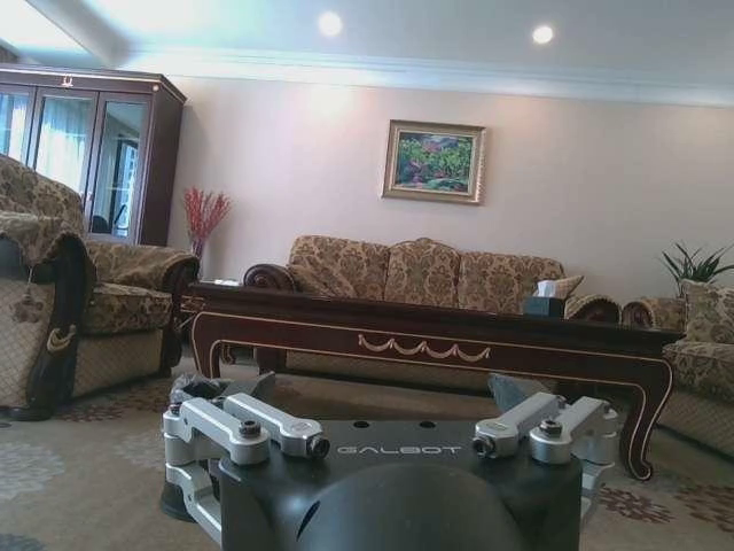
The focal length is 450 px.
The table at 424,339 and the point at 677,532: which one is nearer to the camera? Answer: the point at 677,532
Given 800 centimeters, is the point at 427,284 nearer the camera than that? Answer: yes
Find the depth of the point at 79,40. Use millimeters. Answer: about 3465 millimeters
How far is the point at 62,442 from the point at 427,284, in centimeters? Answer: about 242.0 centimeters
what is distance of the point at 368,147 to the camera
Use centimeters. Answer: about 367.7 centimeters
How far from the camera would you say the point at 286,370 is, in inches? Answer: about 106.1 inches
